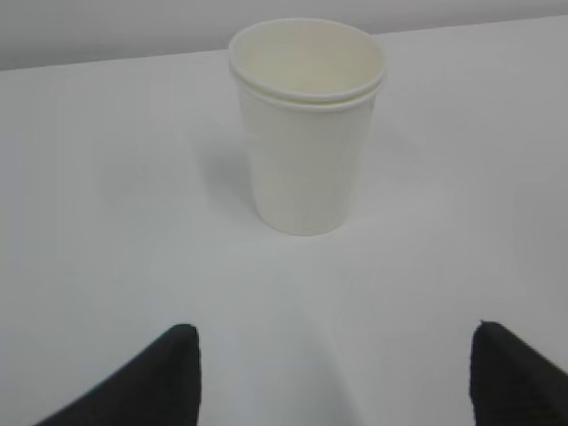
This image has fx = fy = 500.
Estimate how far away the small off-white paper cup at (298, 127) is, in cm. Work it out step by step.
Actual size ≈ 5.4 cm
Opposite edges: (244, 127), (368, 127)
Size in pixels = 368 - 244 = 124 px
Distance from the camera = focal length · actual size / size in pixels = 500 · 5.4 / 124 = 21.8 cm
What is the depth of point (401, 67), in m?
0.40
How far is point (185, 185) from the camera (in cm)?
28.0
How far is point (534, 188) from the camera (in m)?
0.30
